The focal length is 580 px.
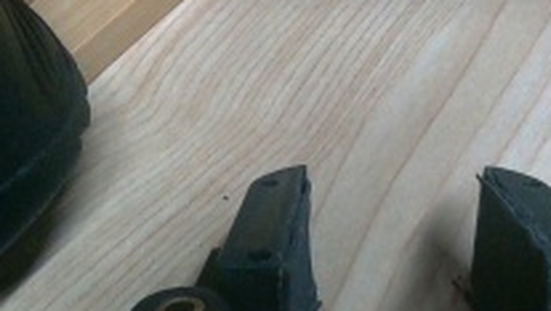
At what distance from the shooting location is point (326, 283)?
0.109 m

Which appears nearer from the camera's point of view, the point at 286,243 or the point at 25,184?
the point at 286,243

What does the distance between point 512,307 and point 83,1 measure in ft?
0.387

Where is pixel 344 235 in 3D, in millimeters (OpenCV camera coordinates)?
(14, 16, 113)

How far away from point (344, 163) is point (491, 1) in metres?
0.058

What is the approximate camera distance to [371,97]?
0.130 metres

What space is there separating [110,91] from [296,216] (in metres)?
0.074

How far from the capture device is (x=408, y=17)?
0.462ft

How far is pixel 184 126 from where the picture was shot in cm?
13.3

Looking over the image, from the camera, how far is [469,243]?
0.356 ft

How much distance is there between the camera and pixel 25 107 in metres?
0.099

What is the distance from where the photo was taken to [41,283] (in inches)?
4.63

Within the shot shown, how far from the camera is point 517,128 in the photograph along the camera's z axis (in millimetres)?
120

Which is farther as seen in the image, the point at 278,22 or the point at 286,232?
the point at 278,22

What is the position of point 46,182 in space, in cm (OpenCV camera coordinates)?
(-3.8, 0.5, 10.2)

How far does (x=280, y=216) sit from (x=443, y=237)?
44mm

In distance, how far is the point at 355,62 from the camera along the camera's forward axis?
0.136m

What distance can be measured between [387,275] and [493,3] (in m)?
0.075

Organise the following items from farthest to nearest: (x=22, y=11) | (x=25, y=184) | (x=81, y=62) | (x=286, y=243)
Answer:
(x=81, y=62) → (x=22, y=11) → (x=25, y=184) → (x=286, y=243)

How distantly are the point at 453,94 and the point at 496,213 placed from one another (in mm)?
52

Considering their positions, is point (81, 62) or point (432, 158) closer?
point (432, 158)

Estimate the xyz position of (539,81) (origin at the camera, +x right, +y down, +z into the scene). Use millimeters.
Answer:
(59, -17, 126)

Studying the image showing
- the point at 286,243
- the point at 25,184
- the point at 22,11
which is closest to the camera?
the point at 286,243
